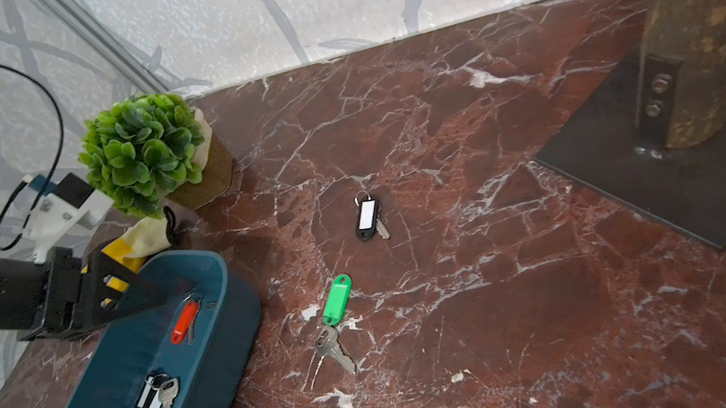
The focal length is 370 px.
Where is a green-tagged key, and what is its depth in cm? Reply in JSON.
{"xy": [343, 284], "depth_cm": 35.5}
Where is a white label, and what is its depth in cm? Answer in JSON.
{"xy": [368, 205], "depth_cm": 38.2}
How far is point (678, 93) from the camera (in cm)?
22.9
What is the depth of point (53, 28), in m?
0.657
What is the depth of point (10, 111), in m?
0.615
